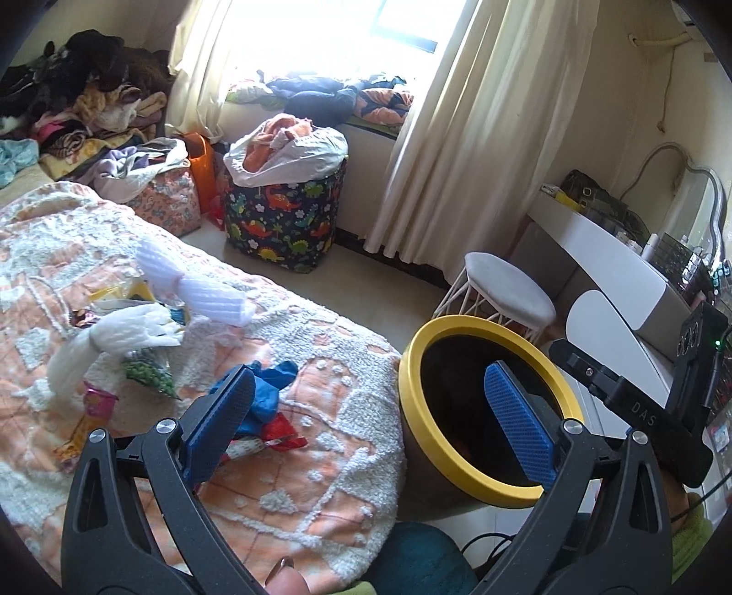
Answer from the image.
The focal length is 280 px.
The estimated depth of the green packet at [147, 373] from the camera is 15.1 centimetres.
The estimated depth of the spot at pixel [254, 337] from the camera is 26.6 centimetres.
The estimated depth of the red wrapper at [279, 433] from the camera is 18.3 centimetres.
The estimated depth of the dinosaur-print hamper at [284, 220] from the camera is 104.4 centimetres.
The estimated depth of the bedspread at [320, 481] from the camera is 17.6 centimetres.
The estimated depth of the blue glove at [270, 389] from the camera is 19.1 centimetres.
